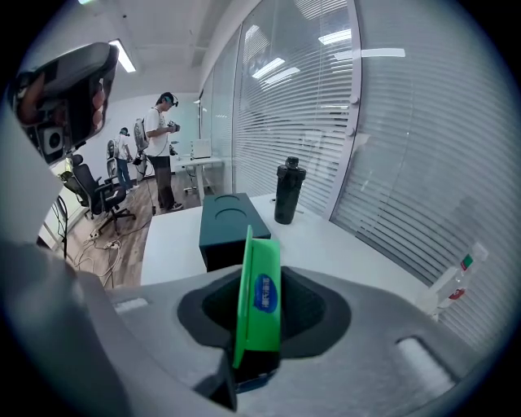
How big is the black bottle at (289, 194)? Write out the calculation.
Actual size ~ 21.9 cm
Opposite edges: (288, 224), (292, 156)
Apparent size = sqrt((292 - 288)**2 + (224 - 156)**2) = 68 px
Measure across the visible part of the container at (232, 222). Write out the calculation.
Actual size ~ 15.1 cm
Opposite edges: (199, 236), (262, 219)
Apparent size = sqrt((262 - 199)**2 + (236 - 219)**2) = 65 px
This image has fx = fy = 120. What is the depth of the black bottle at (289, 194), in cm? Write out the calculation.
Depth = focal length * actual size / apparent size = 120 * 21.9 / 68 = 38.6 cm
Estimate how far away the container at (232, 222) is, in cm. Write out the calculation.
Depth = focal length * actual size / apparent size = 120 * 15.1 / 65 = 27.9 cm
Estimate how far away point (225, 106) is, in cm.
116.0
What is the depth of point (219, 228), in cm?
26.6
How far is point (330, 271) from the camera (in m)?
0.25
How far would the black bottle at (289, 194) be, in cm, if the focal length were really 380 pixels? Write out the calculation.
Depth = focal length * actual size / apparent size = 380 * 21.9 / 68 = 122.4 cm
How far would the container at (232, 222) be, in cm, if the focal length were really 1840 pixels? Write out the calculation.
Depth = focal length * actual size / apparent size = 1840 * 15.1 / 65 = 427.4 cm
